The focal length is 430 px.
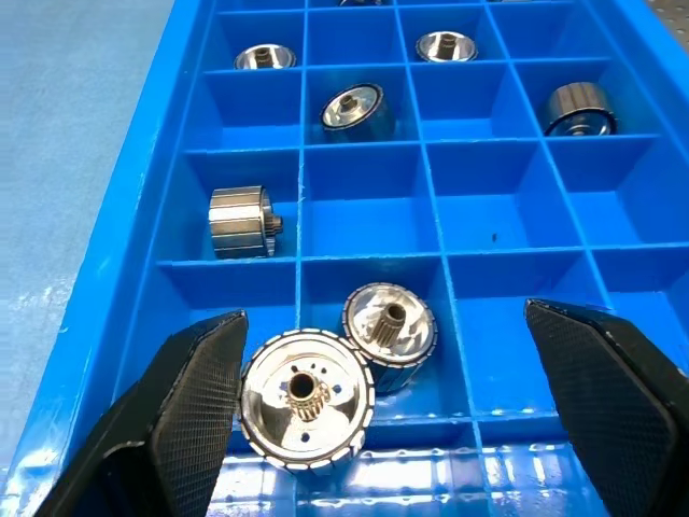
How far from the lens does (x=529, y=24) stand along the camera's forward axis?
0.246m

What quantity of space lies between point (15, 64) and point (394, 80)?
25.2cm

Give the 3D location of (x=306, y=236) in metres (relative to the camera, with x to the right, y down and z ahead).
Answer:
(-0.016, -0.011, 0.172)

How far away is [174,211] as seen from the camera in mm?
165

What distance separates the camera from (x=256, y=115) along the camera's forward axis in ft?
0.745

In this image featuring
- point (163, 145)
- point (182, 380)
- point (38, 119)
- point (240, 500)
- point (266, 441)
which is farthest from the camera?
point (38, 119)

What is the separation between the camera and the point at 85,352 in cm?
11.3

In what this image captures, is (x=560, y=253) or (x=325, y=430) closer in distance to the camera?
(x=325, y=430)

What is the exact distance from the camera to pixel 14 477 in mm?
97

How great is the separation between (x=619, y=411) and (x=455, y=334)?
6.8 centimetres

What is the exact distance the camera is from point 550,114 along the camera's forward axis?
0.201 meters

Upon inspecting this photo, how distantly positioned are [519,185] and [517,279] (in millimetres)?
57

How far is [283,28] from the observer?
24.0cm

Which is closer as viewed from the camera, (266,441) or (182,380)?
(182,380)

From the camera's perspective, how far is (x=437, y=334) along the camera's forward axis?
0.157 m

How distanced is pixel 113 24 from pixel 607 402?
364 millimetres

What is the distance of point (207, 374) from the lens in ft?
0.263

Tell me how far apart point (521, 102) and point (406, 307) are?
4.69 inches

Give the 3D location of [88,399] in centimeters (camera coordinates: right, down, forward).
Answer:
(-6.7, 3.5, 10.9)

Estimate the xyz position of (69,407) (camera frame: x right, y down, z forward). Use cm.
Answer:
(-7.0, 3.6, 10.5)

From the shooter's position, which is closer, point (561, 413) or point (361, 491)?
point (561, 413)

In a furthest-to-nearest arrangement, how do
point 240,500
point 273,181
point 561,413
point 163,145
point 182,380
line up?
point 273,181, point 163,145, point 240,500, point 561,413, point 182,380

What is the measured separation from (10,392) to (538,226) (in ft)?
0.747
